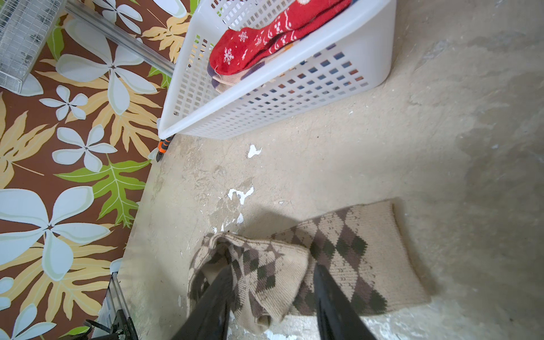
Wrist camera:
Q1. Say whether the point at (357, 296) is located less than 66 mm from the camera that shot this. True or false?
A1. False.

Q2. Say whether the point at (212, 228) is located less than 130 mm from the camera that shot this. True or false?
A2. False.

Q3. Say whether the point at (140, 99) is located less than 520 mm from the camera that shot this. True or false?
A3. False.

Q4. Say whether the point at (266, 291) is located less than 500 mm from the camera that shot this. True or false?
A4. True.

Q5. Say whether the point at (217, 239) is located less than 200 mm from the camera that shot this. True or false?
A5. False.

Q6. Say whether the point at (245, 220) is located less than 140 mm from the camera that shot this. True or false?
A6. False.

